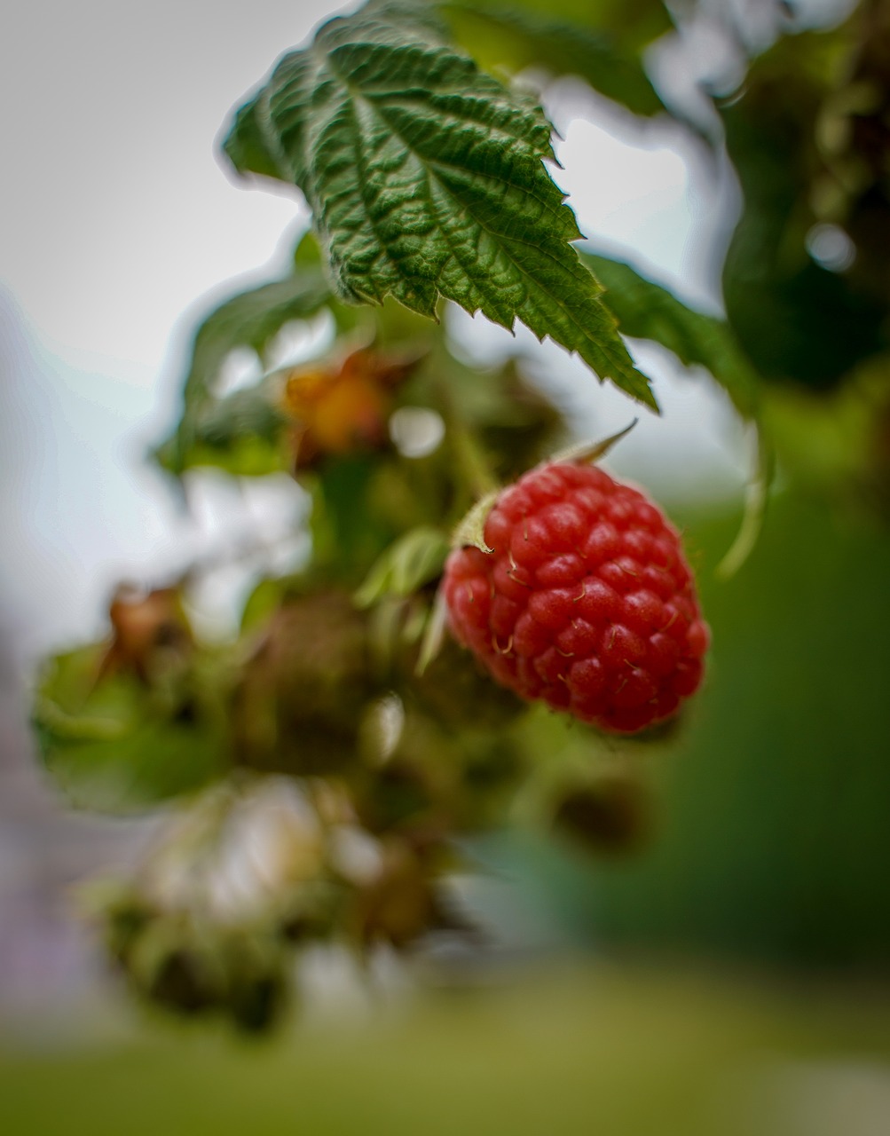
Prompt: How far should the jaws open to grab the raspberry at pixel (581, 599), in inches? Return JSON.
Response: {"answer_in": 0.8}

